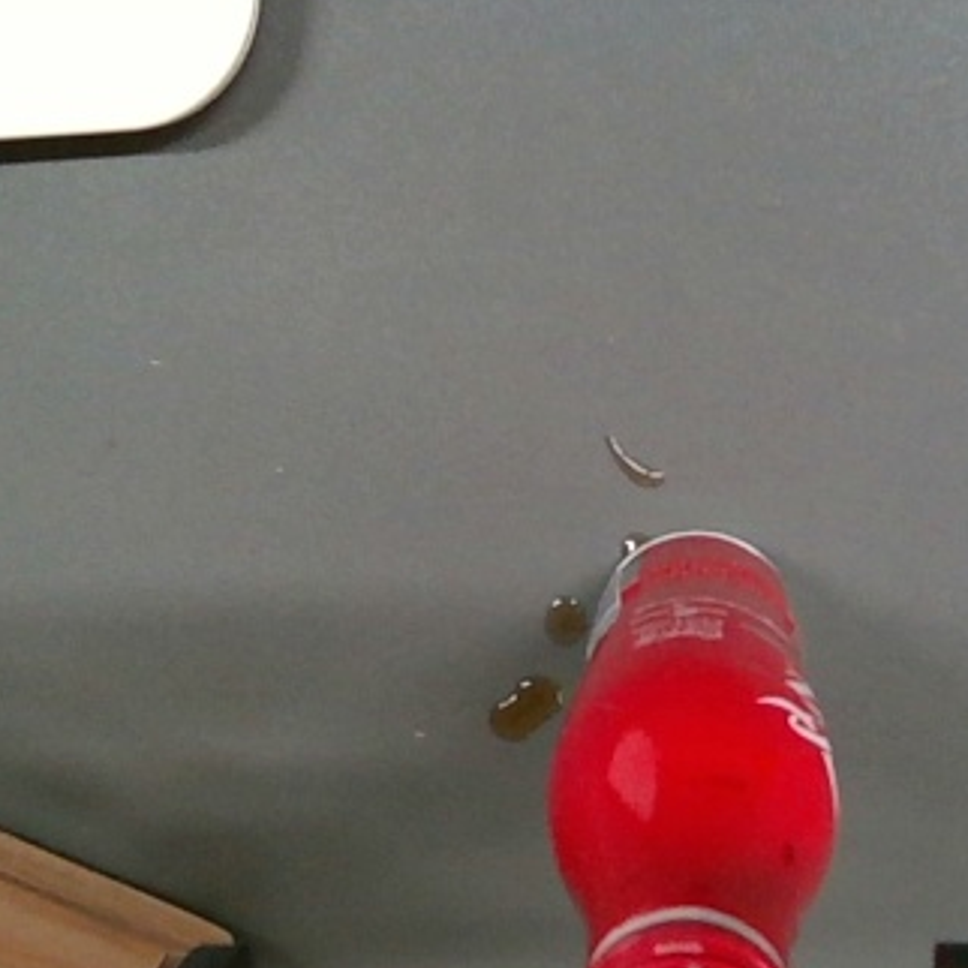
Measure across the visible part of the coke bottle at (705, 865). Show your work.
Actual span ≈ 4.4 cm
Endpoints: (557, 865), (831, 865)
Apparent span = 831 − 557 = 274 px
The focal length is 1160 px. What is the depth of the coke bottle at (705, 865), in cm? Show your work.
Distance = focal length × actual span / apparent span = 1160 × 4.4 / 274 = 18.6 cm
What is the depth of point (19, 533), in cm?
30.5
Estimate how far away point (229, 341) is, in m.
0.29
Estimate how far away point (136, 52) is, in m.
0.27
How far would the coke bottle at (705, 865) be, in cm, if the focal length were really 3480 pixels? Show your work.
Distance = focal length × actual span / apparent span = 3480 × 4.4 / 274 = 55.9 cm
